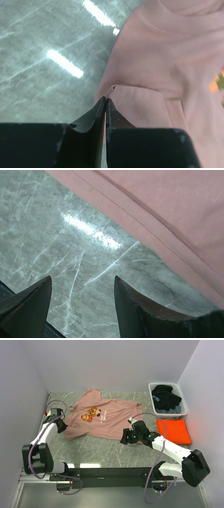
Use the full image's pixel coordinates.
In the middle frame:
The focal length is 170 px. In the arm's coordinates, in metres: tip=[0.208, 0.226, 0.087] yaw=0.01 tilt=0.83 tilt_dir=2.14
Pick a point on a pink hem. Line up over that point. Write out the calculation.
Pink hem: pixel (140, 212)
Spot straight below the gripper: (115, 264)
Offset right in the image ~ 0.028 m
Offset up in the image ~ 0.061 m
Image right, in the arm's axes = (cos(yaw), sin(yaw)) = (cos(0.01), sin(0.01)) = (1.000, 0.010)
Image up, in the arm's axes = (-sin(yaw), cos(yaw)) = (-0.010, 1.000)
Move = offset right * image right + offset up * image up = 0.028 * (1.000, 0.010) + 0.061 * (-0.010, 1.000) = (0.027, 0.061) m
New position = tip + move = (0.208, 0.226) + (0.027, 0.061) = (0.235, 0.287) m
Length of the move = sqrt(0.027**2 + 0.061**2) = 0.067 m
Lined up already (within 0.02 m)? 0.067 >= 0.02, so no
